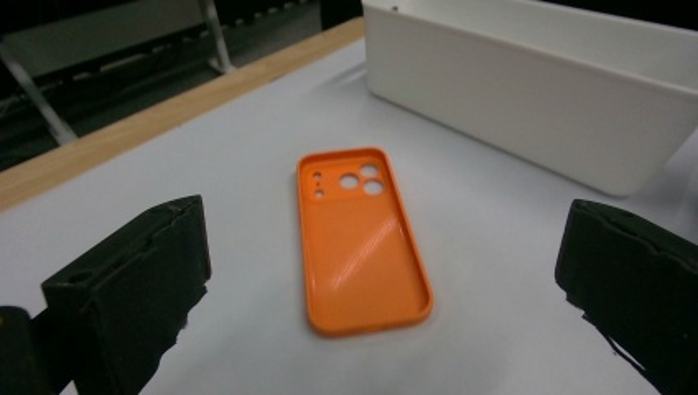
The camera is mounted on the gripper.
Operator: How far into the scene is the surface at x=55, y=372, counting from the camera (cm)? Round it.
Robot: 5 centimetres.
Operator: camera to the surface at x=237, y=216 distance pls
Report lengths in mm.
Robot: 272 millimetres.
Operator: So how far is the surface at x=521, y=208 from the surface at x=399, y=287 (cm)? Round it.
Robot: 12 centimetres.
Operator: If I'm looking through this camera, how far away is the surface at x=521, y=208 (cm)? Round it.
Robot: 27 centimetres.
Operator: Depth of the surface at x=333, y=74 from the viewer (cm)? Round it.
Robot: 42 centimetres.
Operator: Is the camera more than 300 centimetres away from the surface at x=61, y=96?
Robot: No.
